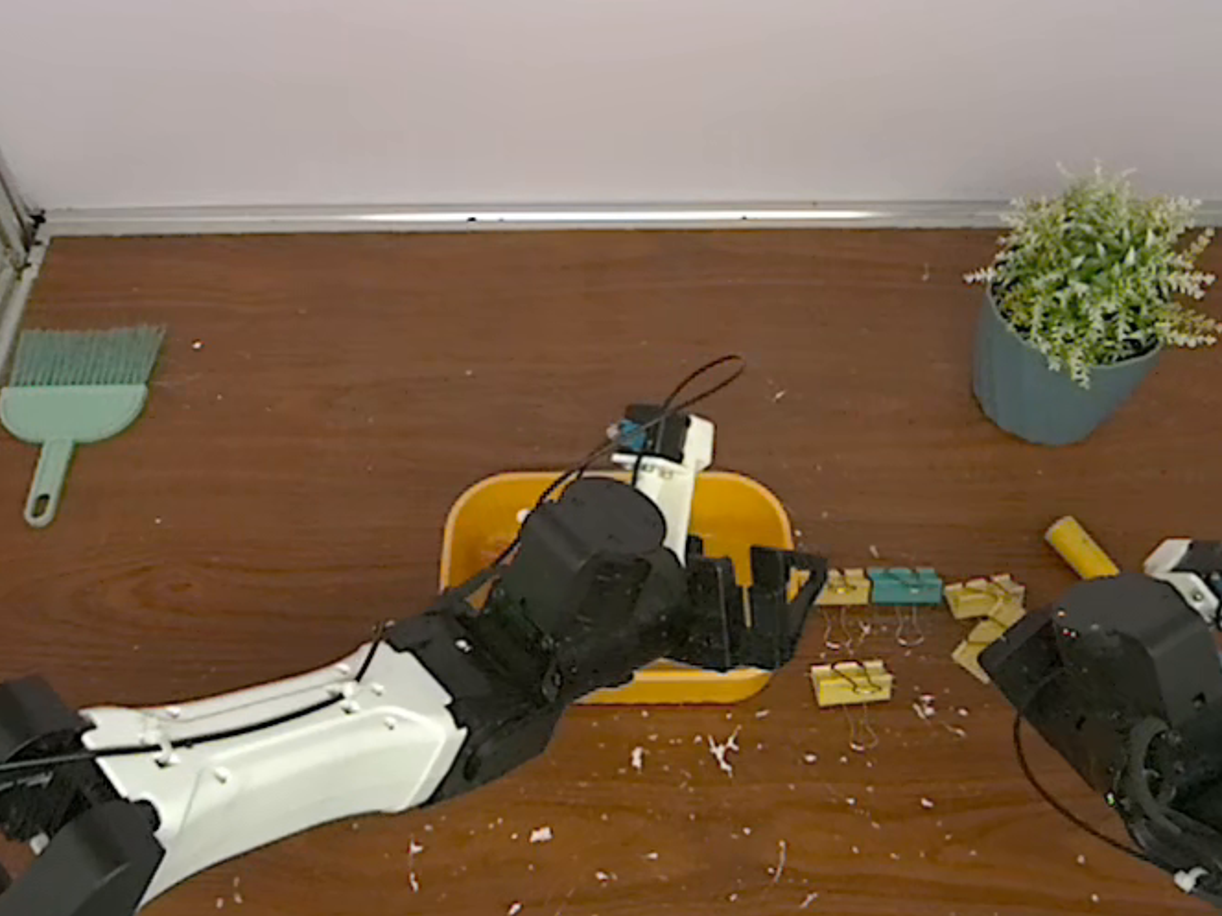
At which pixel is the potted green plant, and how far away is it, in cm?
(1095, 271), 96.1 cm
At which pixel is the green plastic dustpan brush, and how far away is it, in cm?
(69, 389), 112.2 cm
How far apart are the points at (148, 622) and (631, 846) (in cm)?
39.7
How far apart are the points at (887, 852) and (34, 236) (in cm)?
92.6
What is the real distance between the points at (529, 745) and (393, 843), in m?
0.269
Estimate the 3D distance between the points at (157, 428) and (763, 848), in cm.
58.9
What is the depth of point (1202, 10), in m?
1.100
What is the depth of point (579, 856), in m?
0.866
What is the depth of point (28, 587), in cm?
100.5
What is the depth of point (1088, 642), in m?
0.625
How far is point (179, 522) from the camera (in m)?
1.038
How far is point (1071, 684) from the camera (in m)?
0.644
